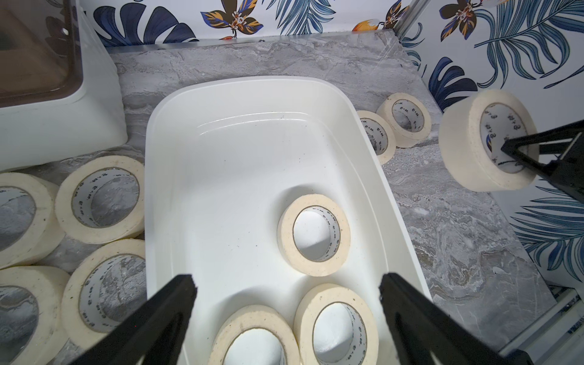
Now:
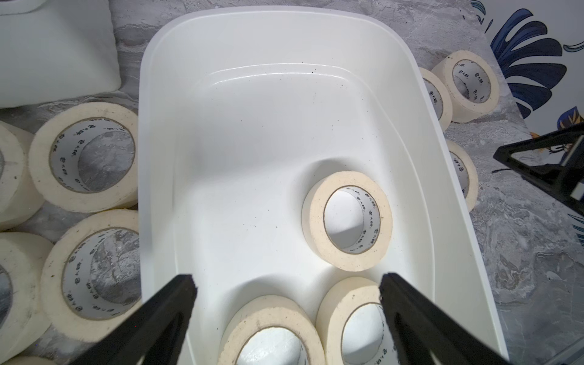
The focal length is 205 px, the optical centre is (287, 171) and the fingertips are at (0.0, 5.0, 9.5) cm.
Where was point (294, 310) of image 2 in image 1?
[272, 313]
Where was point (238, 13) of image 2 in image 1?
[221, 84]
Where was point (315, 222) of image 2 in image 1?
[286, 238]
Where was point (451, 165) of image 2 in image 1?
[387, 186]
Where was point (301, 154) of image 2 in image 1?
[274, 182]
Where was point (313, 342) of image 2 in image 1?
[288, 339]
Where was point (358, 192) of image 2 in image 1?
[322, 211]
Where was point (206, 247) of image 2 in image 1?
[197, 267]
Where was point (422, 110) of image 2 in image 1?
[363, 144]
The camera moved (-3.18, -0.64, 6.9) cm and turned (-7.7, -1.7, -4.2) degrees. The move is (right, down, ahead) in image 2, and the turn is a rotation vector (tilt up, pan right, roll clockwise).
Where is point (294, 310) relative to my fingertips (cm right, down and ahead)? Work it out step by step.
Same point in image 1: (272, 313)
Lens distortion: small
Without the rotation = (272, 313) rotated by (7.7, 1.7, 4.2) degrees = (270, 274)
Disparity in y = 274 - 310 = -36 px
Pixels from centre = 274 - 171 = 103 px
Depth = (focal length · move down - pixels from centre · move ahead) / disparity = (205 · (-0.64) - 103 · 6.9) / (-36) = (-131.2 - 710.7) / (-36) = -841.9 / (-36) = 23.4 cm
Right of the camera ≈ 0.9 cm
Down from the camera ≈ 14.9 cm
Offset = (right, down, depth) - fingertips = (0.9, 14.9, 23.4) - (0.0, 5.0, 9.5) = (0.9, 9.9, 13.9) cm
Between the fingers? no
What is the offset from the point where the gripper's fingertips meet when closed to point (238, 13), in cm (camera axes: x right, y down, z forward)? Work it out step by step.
Same point in image 1: (221, 84)
Lens distortion: small
Without the rotation = (221, 84) rotated by (7.7, 1.7, 4.2) degrees = (231, 45)
Disparity in y = 45 - 13 = 32 px
Pixels from centre = 45 - 171 = -126 px
Depth = (focal length · move down - pixels from centre · move ahead) / disparity = (205 · (-0.64) - (-126) · 6.9) / 32 = (-131.2 - (-869.4)) / 32 = 738.2 / 32 = 23.1 cm
Right of the camera ≈ -5.5 cm
Down from the camera ≈ -16.7 cm
Offset = (right, down, depth) - fingertips = (-5.5, -16.7, 23.1) - (0.0, 5.0, 9.5) = (-5.5, -21.7, 13.6) cm
Between the fingers? no
